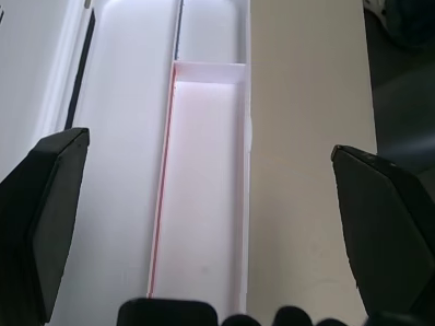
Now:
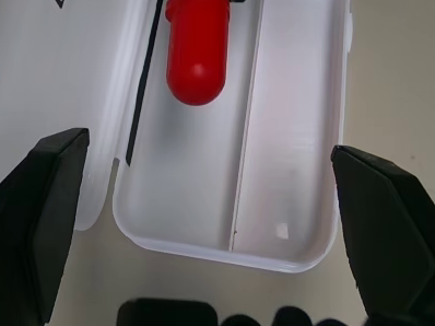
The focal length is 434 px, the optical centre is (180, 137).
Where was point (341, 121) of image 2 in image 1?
[245, 218]
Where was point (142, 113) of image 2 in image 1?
hidden
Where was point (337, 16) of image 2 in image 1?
[240, 116]
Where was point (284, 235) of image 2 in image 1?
out of view
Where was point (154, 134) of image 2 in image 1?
hidden
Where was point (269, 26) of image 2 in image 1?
[179, 126]
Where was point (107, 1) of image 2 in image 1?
[17, 111]
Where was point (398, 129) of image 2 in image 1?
[301, 221]
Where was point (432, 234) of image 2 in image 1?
on the gripper
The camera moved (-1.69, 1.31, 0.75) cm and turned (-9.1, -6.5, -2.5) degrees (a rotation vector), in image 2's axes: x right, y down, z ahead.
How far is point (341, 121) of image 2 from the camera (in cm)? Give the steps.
Match in image 1: (245, 218)
Lens distortion: small
Without the rotation = (245, 218) rotated by (9.1, 6.5, 2.5) degrees = (293, 153)
Shift in x = 293 - 341 = -48 px
Pixels from centre = 293 - 180 = 113 px
Depth = (focal length * move right - pixels from centre * move ahead) / shift = (434 * (-1.69) - 113 * 0.75) / (-48) = (-733.46 - 84.75) / (-48) = -818.21 / (-48) = 17.0 cm
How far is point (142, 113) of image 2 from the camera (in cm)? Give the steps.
Match in image 1: hidden, so can't triangulate
Estimated depth ≈ 19.2 cm
